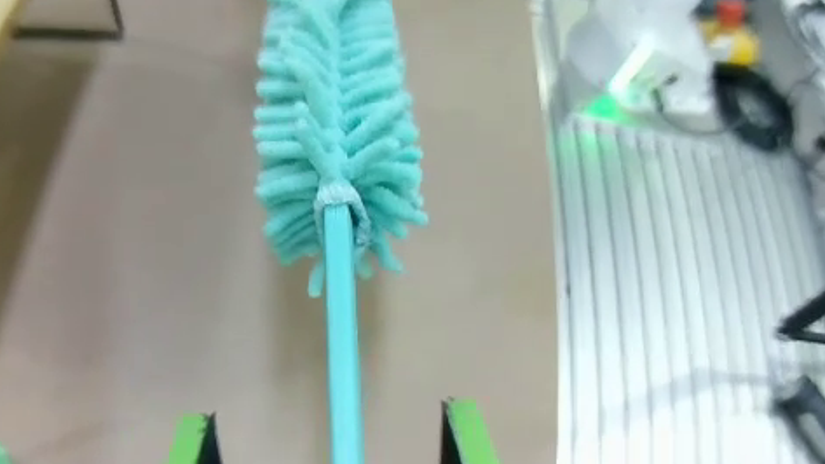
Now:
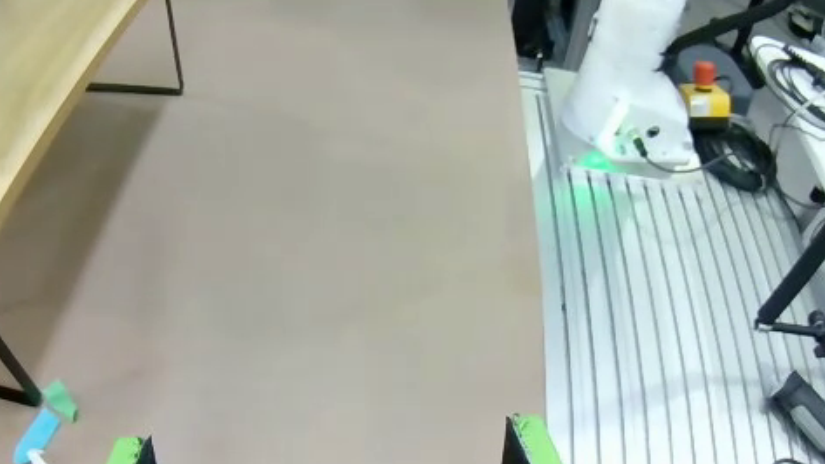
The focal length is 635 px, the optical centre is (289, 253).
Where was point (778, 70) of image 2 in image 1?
[801, 17]
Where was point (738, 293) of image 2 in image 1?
[750, 274]
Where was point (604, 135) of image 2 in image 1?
[617, 80]
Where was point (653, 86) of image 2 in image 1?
[677, 31]
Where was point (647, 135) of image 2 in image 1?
[665, 83]
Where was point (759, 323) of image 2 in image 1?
[781, 332]
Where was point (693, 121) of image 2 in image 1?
[712, 68]
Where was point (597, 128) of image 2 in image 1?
[610, 72]
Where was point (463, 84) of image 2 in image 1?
[465, 27]
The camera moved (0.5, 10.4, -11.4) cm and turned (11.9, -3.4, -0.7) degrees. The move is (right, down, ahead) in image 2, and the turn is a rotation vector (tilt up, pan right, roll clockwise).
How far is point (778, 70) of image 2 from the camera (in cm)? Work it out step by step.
Same point in image 1: (801, 17)
Lens distortion: too large to triangulate
Depth ≈ 82.3 cm
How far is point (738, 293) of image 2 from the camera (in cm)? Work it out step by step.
Same point in image 1: (750, 274)
Lens distortion: too large to triangulate
Depth ≈ 68.1 cm
